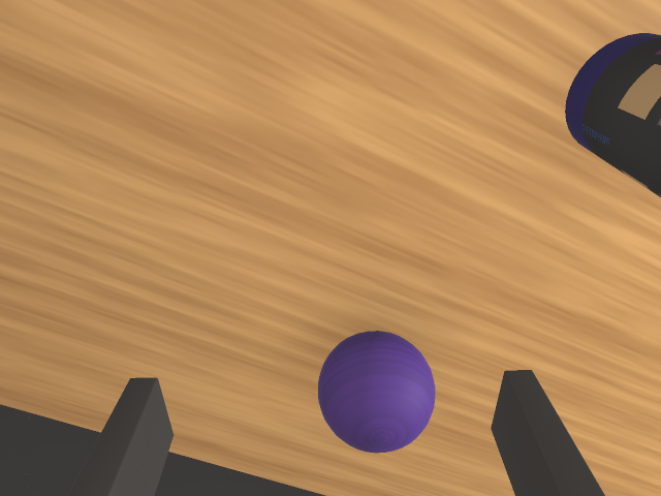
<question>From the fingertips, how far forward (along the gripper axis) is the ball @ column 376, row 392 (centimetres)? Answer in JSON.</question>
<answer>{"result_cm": 5.3}</answer>
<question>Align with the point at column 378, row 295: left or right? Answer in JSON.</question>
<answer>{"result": "right"}</answer>
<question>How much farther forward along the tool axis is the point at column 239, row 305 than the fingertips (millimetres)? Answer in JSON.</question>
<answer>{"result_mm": 101}</answer>
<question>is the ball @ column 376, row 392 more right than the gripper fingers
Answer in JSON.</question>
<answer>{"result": true}</answer>
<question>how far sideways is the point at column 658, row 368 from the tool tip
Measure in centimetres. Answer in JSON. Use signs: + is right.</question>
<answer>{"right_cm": 18.5}</answer>
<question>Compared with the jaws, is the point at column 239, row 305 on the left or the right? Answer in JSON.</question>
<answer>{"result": "left"}</answer>
